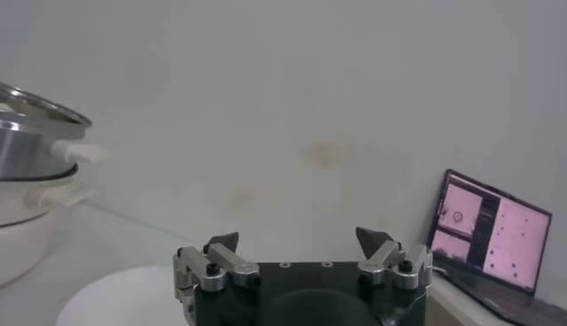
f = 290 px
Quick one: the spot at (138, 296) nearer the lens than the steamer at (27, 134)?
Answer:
No.
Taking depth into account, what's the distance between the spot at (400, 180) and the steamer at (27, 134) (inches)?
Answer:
28.4 in.
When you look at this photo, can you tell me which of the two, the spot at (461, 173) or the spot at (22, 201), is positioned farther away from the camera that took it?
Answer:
The spot at (461, 173).
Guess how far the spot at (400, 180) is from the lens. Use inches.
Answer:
29.4 in.
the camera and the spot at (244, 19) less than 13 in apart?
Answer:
No.
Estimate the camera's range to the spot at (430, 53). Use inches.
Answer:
28.3 in.
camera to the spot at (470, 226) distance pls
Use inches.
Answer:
29.5 in.
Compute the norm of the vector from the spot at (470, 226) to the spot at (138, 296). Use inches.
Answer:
30.3 in.
